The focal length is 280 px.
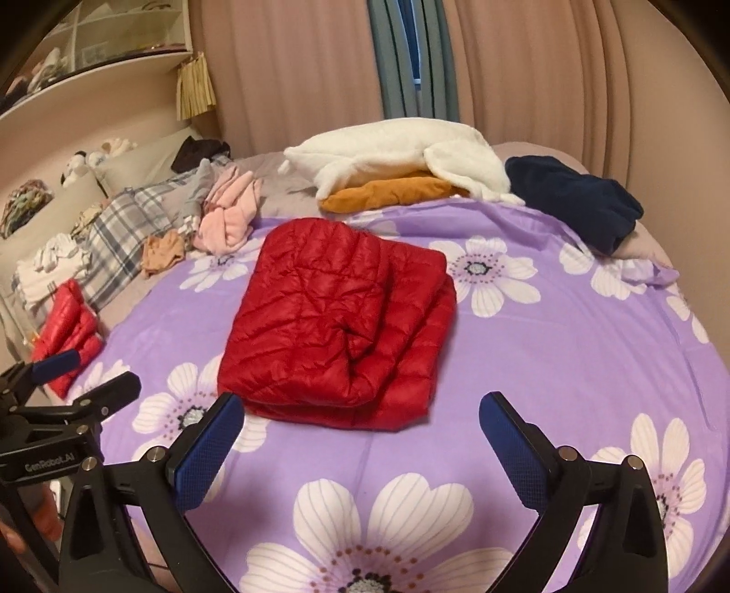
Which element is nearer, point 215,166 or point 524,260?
point 524,260

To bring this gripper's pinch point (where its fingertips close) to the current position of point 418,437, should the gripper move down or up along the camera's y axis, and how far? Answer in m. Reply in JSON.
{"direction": "down", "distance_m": 0.079}

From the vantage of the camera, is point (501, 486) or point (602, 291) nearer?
point (501, 486)

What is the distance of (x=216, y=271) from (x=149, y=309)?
183mm

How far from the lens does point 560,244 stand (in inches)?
16.43

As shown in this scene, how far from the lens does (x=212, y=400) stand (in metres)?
0.300

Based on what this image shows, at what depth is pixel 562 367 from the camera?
0.262 meters

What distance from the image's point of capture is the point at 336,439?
250mm

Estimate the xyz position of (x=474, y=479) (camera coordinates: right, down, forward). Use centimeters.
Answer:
(9.5, 14.3, 19.8)

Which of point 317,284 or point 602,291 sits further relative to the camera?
point 602,291

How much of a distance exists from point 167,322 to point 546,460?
574 millimetres

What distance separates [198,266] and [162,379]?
361 mm

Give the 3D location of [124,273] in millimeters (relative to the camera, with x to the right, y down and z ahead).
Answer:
(-715, -118, 610)

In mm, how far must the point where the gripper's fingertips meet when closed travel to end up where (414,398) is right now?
114

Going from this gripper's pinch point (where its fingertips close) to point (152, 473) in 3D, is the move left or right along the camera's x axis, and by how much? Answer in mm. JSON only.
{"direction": "left", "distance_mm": 63}

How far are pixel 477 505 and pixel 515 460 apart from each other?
157mm

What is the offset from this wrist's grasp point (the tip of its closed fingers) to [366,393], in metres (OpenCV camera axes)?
(0.001, 0.025, 0.079)

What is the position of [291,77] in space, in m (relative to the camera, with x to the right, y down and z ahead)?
(-0.336, -1.089, 0.928)

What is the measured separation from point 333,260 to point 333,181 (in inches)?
13.41

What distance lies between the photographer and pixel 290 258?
285mm

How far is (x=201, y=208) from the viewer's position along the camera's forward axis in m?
0.616

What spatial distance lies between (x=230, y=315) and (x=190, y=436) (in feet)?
1.286

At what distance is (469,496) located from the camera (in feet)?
0.617

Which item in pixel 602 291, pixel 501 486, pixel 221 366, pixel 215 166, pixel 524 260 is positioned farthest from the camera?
pixel 215 166

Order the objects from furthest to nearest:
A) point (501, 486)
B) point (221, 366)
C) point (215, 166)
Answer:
point (215, 166) → point (221, 366) → point (501, 486)

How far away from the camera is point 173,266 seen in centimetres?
64.2

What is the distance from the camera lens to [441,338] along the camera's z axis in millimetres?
264
